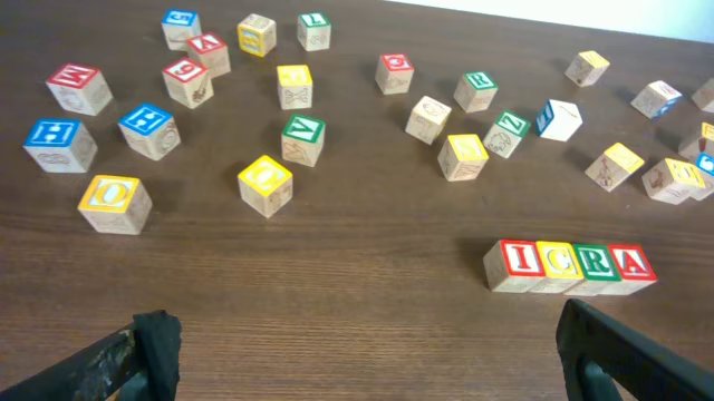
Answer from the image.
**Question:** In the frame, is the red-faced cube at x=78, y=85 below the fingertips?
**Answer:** No

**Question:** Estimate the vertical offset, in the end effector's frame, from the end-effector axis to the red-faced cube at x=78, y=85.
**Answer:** Up: 2.6 cm

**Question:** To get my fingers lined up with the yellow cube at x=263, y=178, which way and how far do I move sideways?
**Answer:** Left: 7.0 cm

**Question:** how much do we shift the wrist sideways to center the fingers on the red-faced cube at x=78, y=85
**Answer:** Left: 24.0 cm

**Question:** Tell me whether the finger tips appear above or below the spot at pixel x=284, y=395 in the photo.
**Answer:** Above

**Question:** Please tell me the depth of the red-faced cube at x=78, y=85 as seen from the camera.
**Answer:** Roughly 30.9 cm

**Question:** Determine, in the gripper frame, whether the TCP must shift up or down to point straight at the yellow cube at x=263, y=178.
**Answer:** Down

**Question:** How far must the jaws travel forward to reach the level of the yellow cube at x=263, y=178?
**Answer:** Roughly 18.3 cm

